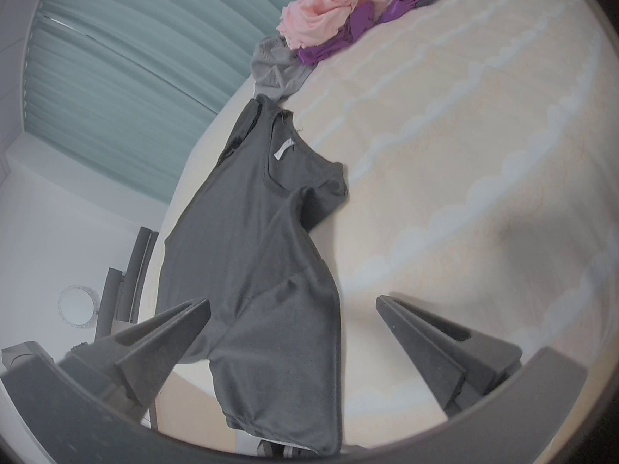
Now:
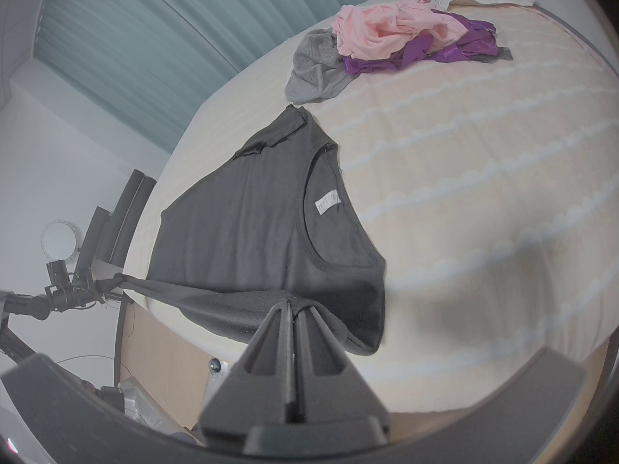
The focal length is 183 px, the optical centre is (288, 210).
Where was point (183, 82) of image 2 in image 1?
[170, 135]
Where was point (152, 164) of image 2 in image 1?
[156, 217]
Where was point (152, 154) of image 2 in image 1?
[155, 209]
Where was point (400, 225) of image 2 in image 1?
[400, 166]
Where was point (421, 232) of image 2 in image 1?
[430, 162]
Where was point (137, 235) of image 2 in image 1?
[146, 287]
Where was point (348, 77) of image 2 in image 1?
[307, 69]
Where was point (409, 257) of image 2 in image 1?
[428, 197]
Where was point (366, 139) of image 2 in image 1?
[335, 105]
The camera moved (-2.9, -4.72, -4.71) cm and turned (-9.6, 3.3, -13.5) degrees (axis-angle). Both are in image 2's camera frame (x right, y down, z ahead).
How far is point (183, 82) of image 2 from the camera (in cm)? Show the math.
Match in image 1: (170, 135)
Lens distortion: too large to triangulate
Estimated depth ≈ 140.5 cm
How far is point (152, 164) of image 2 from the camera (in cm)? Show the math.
Match in image 1: (156, 217)
Lens distortion: too large to triangulate
Estimated depth ≈ 211.2 cm
